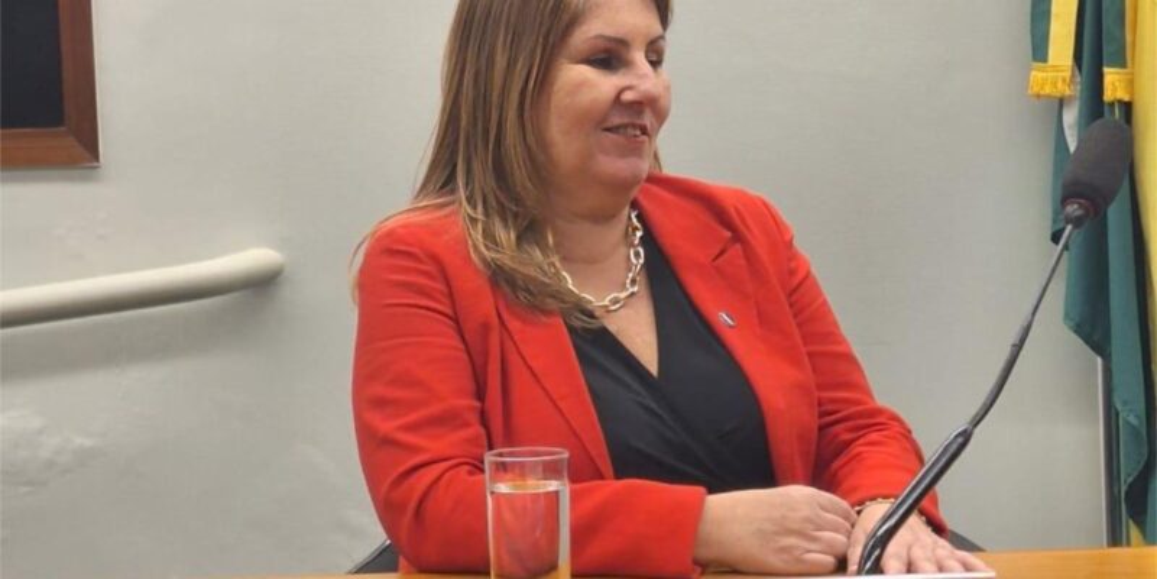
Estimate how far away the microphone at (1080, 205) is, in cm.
320.8
